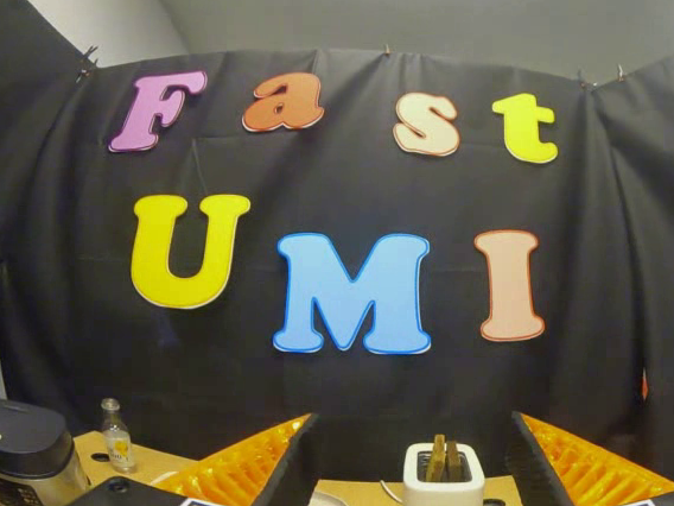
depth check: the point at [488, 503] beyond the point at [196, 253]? No
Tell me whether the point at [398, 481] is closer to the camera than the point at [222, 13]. Yes
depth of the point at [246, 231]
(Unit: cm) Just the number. 94.4
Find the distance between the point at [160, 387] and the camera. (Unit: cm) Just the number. 85.4
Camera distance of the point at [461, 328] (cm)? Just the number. 85.1
